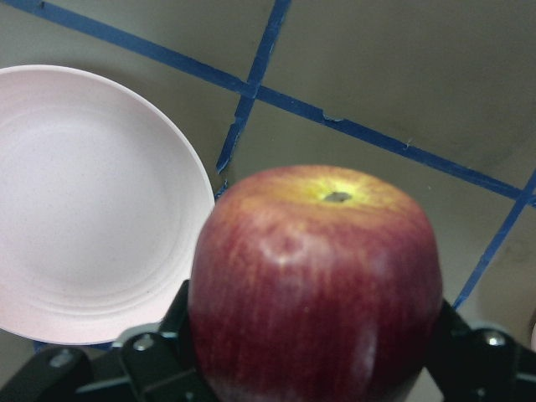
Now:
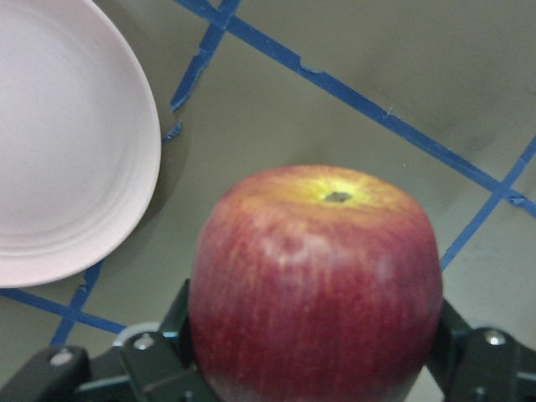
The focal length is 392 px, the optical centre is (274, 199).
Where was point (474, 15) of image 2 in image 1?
[474, 49]
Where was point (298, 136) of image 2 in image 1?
hidden
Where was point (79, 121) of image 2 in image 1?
[143, 194]
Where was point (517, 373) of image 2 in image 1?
on the gripper
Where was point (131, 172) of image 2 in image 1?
[191, 230]
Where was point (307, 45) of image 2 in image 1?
[328, 100]
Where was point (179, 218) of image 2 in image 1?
hidden
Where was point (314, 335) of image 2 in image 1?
moved
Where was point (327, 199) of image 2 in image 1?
moved
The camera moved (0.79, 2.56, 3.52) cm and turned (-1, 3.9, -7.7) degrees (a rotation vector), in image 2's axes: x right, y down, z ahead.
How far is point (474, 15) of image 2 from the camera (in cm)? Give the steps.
In image 1: (474, 49)
Lens distortion: small
Corrected for the turn = (474, 49) rotated by (1, -3.9, 7.7) degrees = (461, 72)
Disparity in y = 72 - 15 = 57 px
Pixels from centre = 72 - 199 = -127 px
Depth = (focal length · move down - pixels from centre · move ahead) / disparity = (392 · 2.56 - (-127) · 3.52) / 57 = (1003.52 - (-447.04)) / 57 = 1450.56 / 57 = 25.4 cm
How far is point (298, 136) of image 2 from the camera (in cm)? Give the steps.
In image 1: hidden, so can't triangulate
Estimated depth ≈ 27.1 cm
